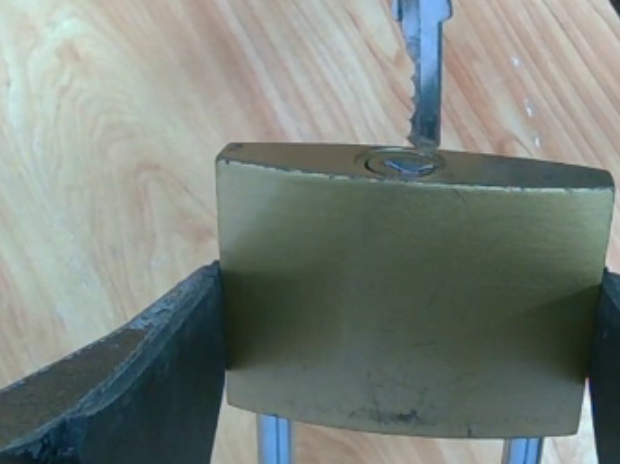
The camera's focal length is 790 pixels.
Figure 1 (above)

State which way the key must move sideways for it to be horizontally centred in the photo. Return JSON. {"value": "left"}
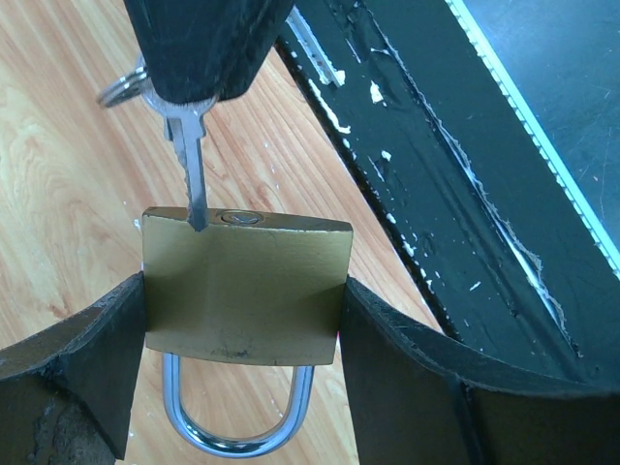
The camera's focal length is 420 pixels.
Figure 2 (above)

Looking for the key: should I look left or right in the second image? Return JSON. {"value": "left"}
